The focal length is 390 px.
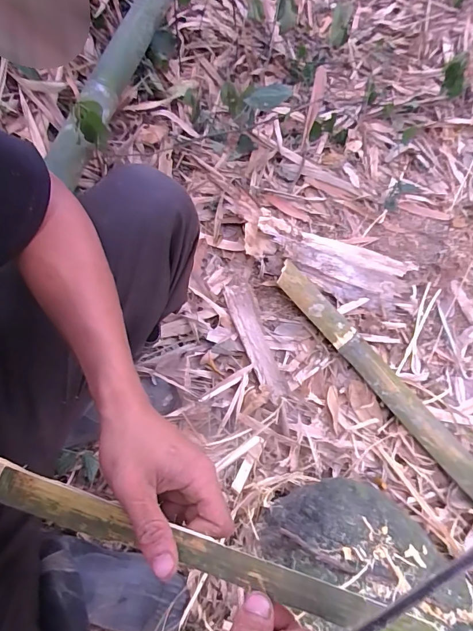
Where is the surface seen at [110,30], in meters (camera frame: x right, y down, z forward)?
(-0.316, -0.704, 0.978)

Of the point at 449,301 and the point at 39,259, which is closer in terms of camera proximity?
the point at 39,259

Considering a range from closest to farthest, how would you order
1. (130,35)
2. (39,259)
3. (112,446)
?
(112,446)
(39,259)
(130,35)

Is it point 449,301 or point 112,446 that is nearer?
point 112,446

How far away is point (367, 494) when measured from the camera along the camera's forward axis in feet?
1.948

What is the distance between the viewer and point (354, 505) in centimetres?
56.8

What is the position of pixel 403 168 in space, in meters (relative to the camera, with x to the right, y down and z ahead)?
(0.494, -0.436, 1.216)

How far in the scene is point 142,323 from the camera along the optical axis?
1.498 feet

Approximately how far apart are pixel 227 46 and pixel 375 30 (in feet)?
1.871

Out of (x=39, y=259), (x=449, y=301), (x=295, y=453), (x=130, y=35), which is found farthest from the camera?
(x=449, y=301)

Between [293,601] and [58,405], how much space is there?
0.334 m

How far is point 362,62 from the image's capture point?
1.340 metres

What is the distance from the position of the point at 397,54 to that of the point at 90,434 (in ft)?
4.838

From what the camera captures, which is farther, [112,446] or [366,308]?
[366,308]

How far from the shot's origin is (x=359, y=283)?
974 mm

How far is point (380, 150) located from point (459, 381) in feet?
2.308

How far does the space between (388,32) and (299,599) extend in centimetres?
164.4

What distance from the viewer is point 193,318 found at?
0.837 metres

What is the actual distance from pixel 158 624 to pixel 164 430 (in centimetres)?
41.4

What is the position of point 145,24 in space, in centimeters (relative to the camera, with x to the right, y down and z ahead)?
(-22.0, -69.5, 95.0)

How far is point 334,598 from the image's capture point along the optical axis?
232 mm

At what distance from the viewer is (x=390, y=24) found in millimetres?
1384

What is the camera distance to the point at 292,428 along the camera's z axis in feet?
2.567
